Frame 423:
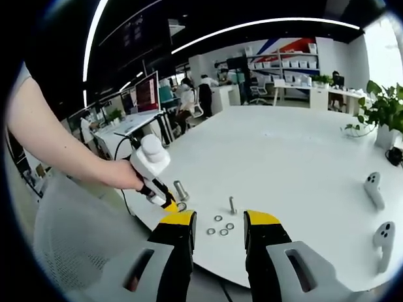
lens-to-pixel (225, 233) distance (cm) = 26
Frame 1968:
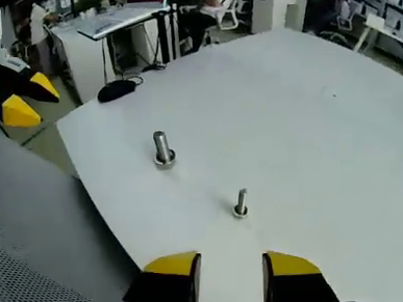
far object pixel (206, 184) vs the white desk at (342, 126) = white desk at (342, 126)
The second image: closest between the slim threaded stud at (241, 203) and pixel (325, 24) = slim threaded stud at (241, 203)
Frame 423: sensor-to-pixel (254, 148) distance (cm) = 53
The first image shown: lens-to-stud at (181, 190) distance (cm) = 38
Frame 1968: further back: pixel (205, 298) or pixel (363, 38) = pixel (363, 38)
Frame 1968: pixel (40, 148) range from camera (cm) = 169
